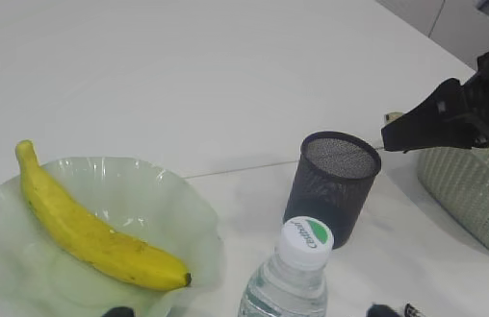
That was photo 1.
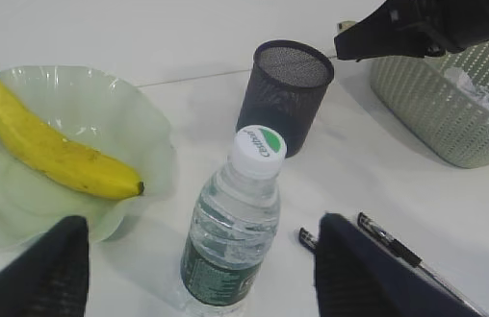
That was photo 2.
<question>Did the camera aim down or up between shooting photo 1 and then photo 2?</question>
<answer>down</answer>
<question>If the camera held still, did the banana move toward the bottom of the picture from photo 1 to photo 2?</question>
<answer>no</answer>
